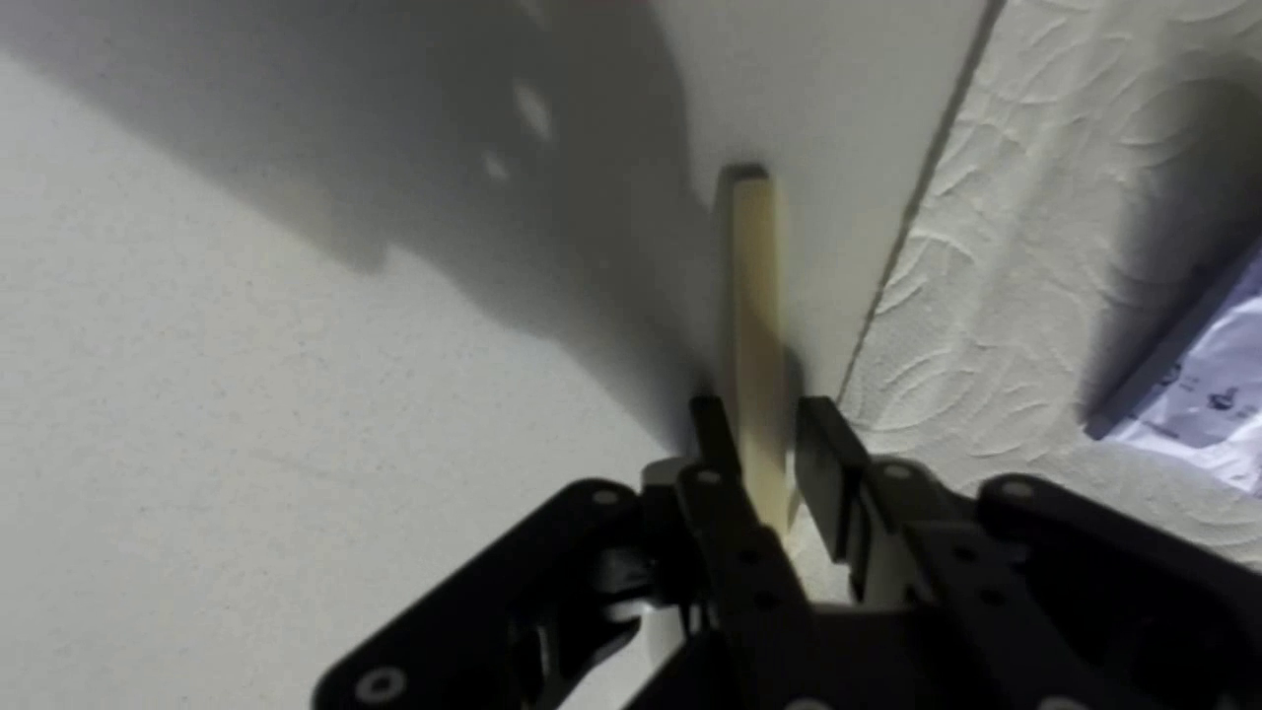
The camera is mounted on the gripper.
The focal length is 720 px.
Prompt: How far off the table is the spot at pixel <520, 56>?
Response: Relative to the table, the height of the spot at pixel <520, 56> is 0.0 inches.

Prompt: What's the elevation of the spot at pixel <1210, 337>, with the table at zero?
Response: The spot at pixel <1210, 337> is 0.6 inches above the table.

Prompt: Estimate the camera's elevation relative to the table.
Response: The lens's height over the table is 6.2 inches.

